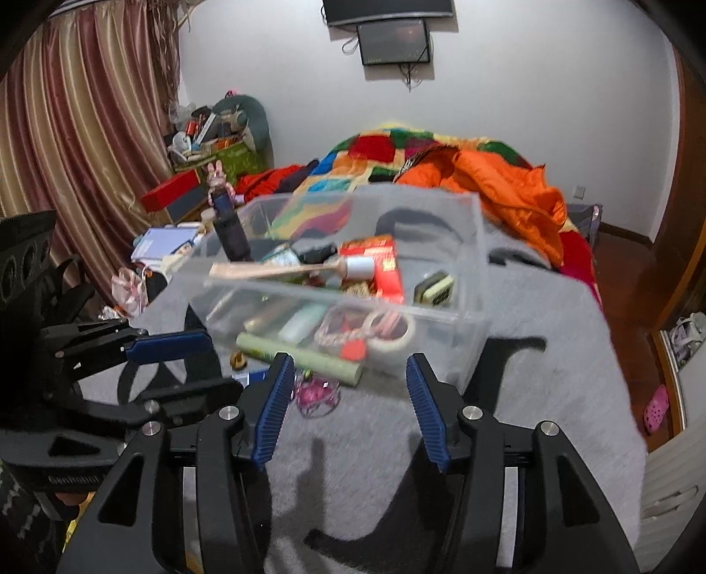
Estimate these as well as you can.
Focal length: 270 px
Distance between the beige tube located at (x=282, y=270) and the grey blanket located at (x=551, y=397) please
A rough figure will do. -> Approximately 0.23m
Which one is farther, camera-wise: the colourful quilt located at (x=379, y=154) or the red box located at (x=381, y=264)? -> The colourful quilt
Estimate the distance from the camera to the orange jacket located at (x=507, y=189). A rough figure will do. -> Approximately 0.40m
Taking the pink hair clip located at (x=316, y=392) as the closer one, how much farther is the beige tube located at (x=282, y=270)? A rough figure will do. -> Approximately 0.04m
